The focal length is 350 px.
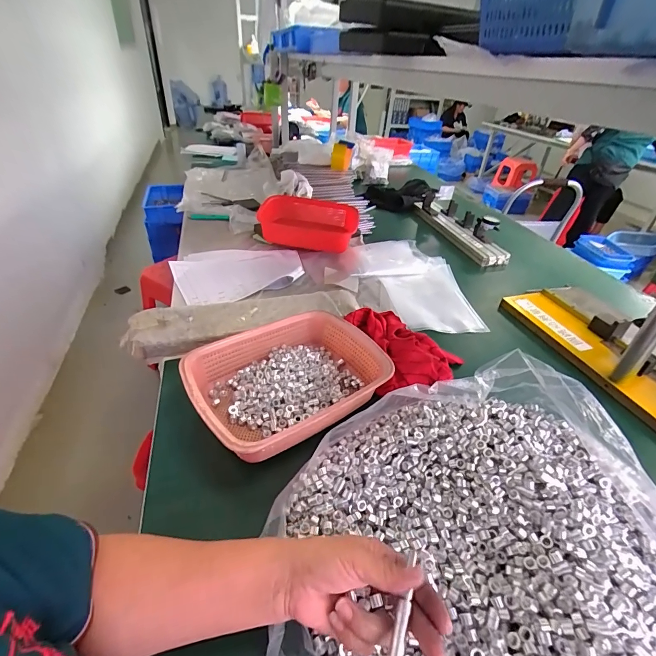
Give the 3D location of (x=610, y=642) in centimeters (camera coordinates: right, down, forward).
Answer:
(24.3, 27.1, 30.3)

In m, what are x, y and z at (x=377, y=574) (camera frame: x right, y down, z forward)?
(0.041, 0.206, 0.293)

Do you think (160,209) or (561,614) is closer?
(561,614)

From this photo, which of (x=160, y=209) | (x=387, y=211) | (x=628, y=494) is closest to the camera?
(x=628, y=494)

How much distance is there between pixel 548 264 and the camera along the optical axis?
130.8cm

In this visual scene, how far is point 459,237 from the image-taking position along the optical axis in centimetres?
116.6

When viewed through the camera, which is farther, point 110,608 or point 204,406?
point 204,406

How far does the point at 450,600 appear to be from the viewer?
1.140 ft

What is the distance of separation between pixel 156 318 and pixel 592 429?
2.207 feet

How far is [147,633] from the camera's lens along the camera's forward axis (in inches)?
11.53

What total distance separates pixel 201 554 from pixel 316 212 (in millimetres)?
992

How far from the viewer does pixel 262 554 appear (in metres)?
0.32

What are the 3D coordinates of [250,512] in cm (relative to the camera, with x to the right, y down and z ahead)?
(-10.1, 24.2, 46.2)

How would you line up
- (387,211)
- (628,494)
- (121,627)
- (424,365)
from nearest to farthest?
(121,627), (628,494), (424,365), (387,211)

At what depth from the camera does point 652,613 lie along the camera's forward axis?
332 millimetres

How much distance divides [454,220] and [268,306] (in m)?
0.86

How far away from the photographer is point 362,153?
1.70 m

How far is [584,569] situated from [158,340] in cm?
64.9

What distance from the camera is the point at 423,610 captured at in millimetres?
292

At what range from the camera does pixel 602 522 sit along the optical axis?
385mm

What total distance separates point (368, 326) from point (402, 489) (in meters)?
0.33

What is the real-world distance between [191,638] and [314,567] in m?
0.12

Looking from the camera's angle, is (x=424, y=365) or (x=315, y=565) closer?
(x=315, y=565)
